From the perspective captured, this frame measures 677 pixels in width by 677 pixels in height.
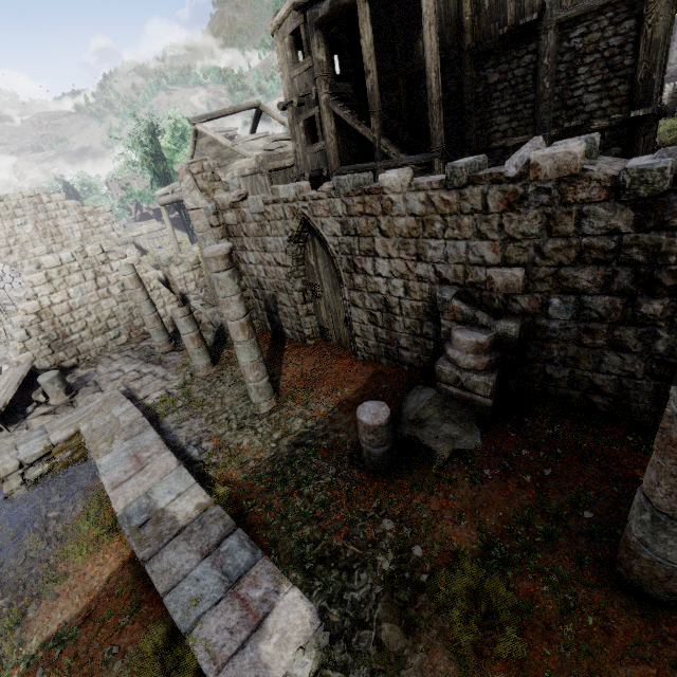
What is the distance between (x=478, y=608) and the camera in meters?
3.66

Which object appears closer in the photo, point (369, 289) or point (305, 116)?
point (369, 289)

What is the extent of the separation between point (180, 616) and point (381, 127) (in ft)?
46.5

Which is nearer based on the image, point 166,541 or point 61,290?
point 166,541

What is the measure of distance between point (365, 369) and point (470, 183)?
15.3ft

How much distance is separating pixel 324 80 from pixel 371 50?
2275 mm

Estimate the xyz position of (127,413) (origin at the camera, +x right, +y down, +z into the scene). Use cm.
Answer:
(-547, 193, 877)

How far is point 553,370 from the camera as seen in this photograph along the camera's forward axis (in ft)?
18.4

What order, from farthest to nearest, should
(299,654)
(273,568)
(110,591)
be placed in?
(110,591), (273,568), (299,654)

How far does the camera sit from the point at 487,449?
5.49 meters

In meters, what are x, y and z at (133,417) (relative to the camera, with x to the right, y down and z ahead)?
(-5.15, 1.98, 8.52)

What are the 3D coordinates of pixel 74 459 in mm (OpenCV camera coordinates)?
(-6554, 3008, 8406)

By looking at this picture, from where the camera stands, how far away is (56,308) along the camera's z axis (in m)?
12.6

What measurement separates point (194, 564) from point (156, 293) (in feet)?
42.2

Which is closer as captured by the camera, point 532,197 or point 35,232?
point 532,197

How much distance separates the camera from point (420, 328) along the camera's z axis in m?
7.13

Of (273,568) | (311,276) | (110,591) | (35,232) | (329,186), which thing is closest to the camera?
(273,568)

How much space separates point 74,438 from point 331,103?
14060mm

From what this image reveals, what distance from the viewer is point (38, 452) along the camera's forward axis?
8281mm

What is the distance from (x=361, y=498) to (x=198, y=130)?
74.1 ft

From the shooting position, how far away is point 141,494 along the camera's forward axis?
6207mm

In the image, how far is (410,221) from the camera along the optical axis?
20.5ft

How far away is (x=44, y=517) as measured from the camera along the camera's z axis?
690 centimetres
